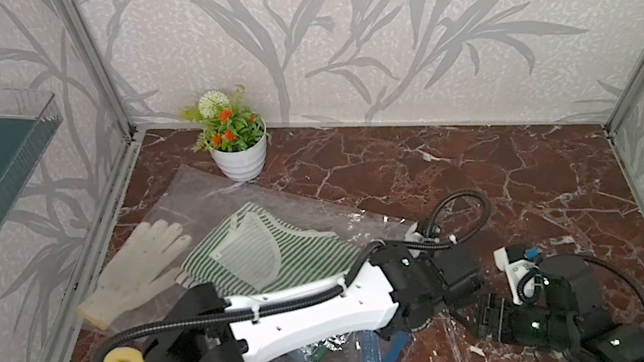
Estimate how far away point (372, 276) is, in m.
0.56
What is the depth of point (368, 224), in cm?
97.1
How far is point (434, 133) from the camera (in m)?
1.22
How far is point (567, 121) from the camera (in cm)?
127.2
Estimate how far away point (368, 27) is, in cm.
107.3
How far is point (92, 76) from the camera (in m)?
1.11
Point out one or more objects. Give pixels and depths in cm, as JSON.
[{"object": "white work glove", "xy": [151, 246], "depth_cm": 101.6}]
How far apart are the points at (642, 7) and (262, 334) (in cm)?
99.8
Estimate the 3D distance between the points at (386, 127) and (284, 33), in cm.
33.7
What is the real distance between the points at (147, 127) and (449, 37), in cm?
74.7
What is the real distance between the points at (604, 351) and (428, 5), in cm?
71.4
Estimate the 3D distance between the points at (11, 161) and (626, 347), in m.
0.80
